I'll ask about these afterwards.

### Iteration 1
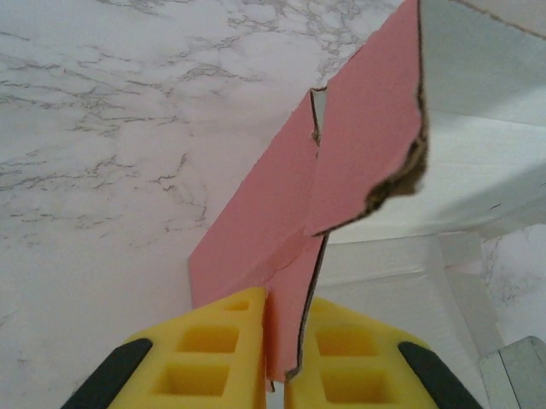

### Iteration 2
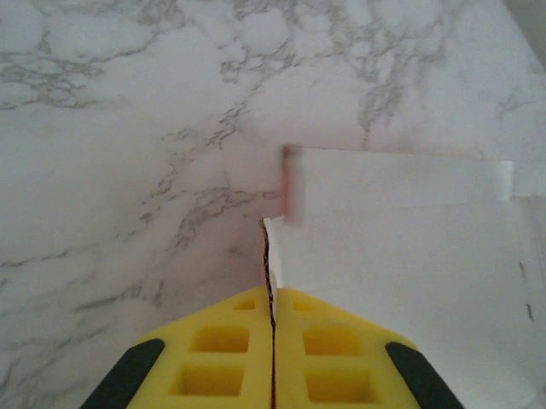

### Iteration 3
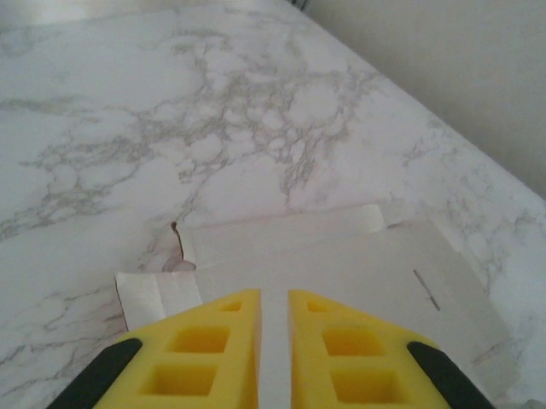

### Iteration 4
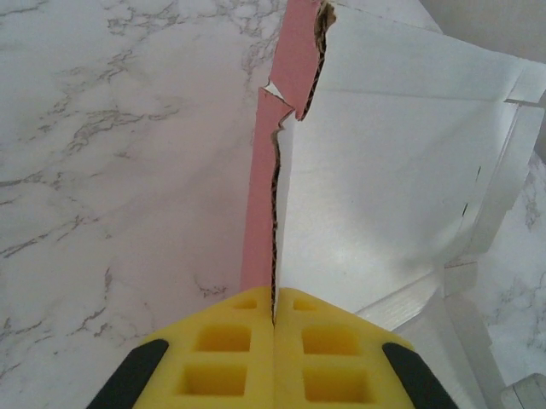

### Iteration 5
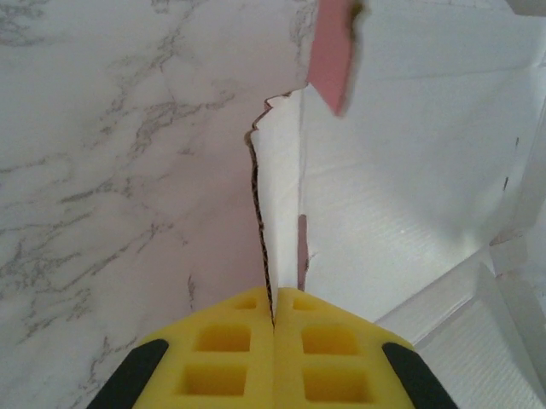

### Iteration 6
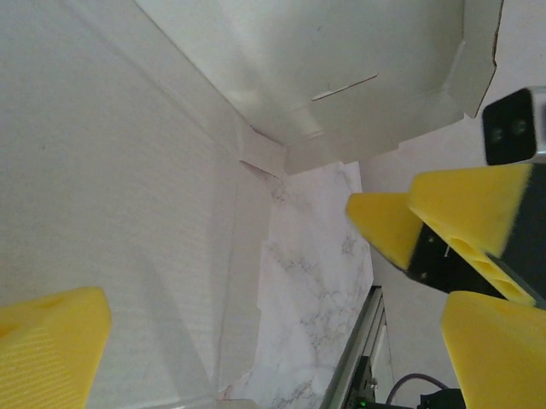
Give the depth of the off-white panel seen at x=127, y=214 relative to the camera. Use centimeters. 12.8 cm
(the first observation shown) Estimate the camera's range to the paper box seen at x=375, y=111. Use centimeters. 5.9 cm
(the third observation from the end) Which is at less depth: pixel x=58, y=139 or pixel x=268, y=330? pixel x=268, y=330
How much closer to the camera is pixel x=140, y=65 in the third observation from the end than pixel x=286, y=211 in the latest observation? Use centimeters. 6.7 cm
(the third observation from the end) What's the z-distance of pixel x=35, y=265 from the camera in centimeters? 14.0 cm
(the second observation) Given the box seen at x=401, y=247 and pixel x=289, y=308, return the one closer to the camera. pixel x=289, y=308
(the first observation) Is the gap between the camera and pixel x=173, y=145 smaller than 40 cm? yes
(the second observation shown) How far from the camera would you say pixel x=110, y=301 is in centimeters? 10.9 cm
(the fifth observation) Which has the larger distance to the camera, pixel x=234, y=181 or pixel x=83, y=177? pixel x=234, y=181
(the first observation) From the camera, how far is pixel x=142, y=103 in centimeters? 20.6 cm
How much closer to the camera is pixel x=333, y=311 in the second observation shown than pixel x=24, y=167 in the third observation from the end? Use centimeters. 7.4 cm
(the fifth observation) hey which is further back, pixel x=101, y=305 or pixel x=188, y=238 pixel x=188, y=238
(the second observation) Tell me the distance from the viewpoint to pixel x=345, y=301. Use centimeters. 15.8 cm
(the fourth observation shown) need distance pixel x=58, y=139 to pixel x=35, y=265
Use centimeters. 6.2 cm
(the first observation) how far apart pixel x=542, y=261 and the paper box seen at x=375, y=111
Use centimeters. 37.6 cm
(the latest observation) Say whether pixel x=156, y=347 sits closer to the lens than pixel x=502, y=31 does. yes
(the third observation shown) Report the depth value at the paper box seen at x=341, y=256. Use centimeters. 28.1 cm
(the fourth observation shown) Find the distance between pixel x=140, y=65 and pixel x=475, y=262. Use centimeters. 32.5 cm
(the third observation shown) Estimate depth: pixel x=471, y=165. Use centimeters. 49.0 cm
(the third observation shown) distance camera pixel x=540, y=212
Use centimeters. 49.1 cm
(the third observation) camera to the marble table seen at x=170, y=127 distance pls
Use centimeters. 28.8 cm
